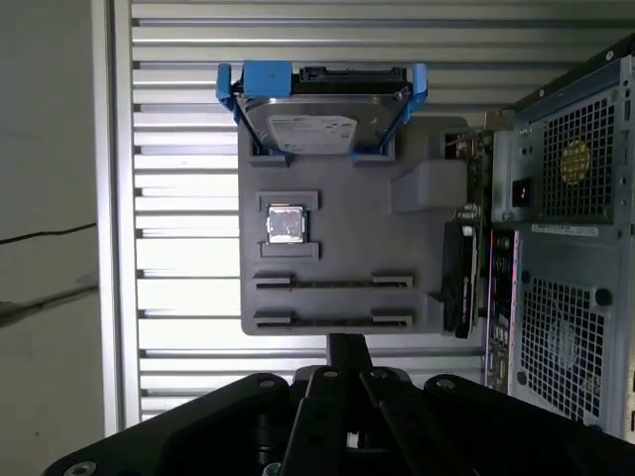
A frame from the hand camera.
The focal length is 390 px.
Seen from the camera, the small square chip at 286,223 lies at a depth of 35.5 centimetres.
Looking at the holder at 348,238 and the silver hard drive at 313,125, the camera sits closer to the silver hard drive.
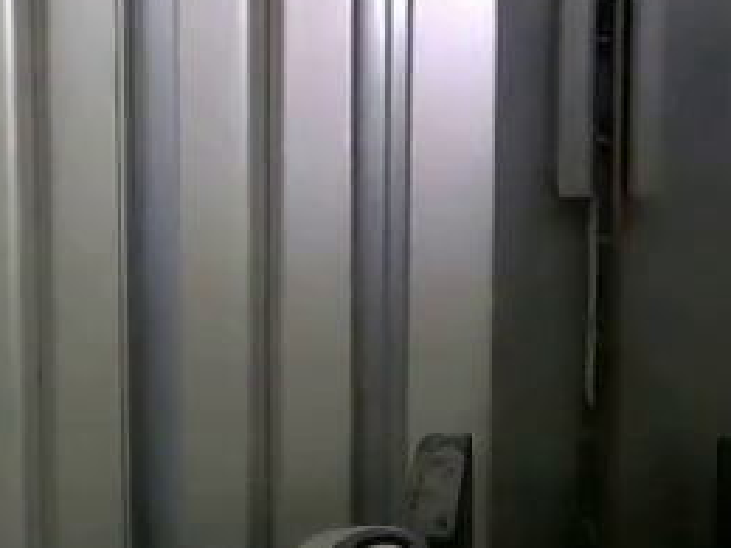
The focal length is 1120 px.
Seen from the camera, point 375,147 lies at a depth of 18.9 centimetres.
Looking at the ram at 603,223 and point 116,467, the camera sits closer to the ram at 603,223.
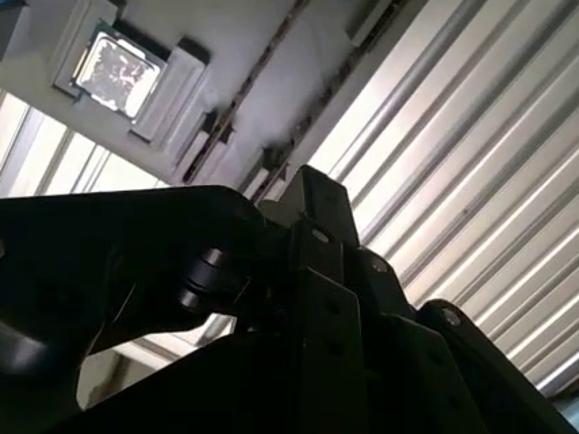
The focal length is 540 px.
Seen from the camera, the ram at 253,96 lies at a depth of 27.5 centimetres.
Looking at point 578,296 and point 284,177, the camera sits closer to point 284,177.
